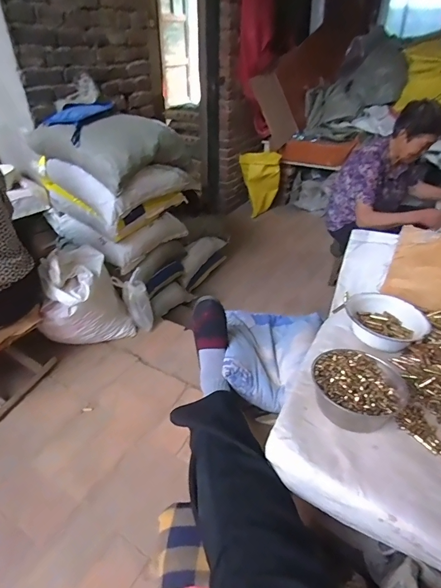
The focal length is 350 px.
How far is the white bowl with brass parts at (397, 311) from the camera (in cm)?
84.1
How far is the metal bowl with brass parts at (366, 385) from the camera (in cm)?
65.2
